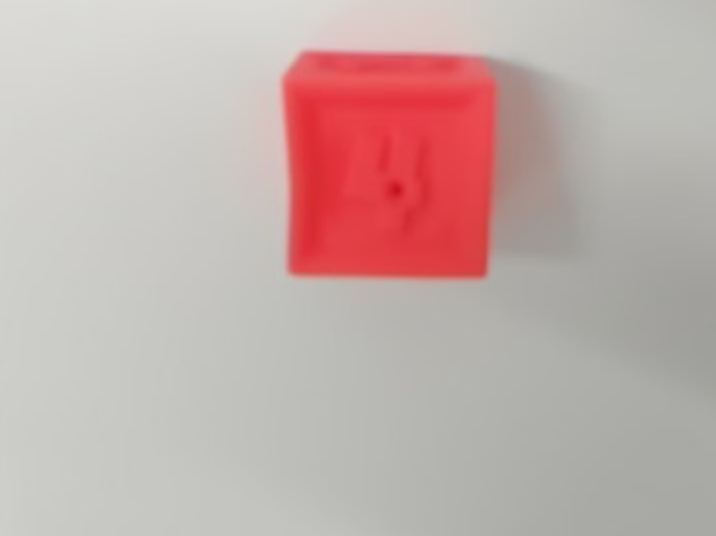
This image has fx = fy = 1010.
how far away is pixel (4,120) from the camera in this shot Answer: ~0.312 m
Checking: how far is pixel (82,76) from my camera right now? Answer: ~0.306 m
Distance of pixel (86,208) from the lens? Answer: ~0.320 m
Tell me: pixel (136,431) or pixel (537,58), which is nearer the camera? Answer: pixel (537,58)
Where along the depth axis is pixel (92,174), counting from the camera? Answer: ~0.316 m
Camera distance of pixel (252,120)? Answer: ~0.308 m
Using depth, how far is pixel (136,431) from pixel (92,174)? Answer: ~0.089 m
